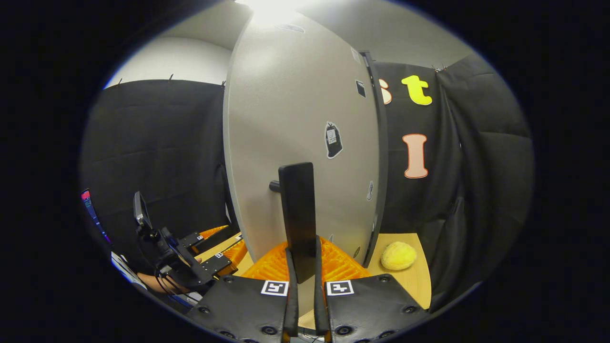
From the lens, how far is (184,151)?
2.241 feet

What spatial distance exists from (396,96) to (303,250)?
3.202 ft

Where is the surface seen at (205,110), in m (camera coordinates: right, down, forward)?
(-0.663, -0.481, 0.760)

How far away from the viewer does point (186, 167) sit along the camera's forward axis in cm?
69.6

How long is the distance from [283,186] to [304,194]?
0.02 meters

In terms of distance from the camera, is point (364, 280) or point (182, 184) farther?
point (182, 184)

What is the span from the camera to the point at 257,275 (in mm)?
75

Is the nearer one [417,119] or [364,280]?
[364,280]

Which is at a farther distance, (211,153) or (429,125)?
(211,153)

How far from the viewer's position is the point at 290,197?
0.10 meters

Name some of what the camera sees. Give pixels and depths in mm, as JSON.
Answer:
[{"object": "door handle", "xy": [298, 219], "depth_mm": 109}]

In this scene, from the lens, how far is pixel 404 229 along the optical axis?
0.80m

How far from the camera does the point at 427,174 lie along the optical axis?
691 mm

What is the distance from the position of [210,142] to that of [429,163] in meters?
1.34

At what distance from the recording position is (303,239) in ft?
0.37

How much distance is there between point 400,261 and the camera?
1.383 feet

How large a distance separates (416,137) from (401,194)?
388mm

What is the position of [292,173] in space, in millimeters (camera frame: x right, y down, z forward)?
(-9, -1, 102)
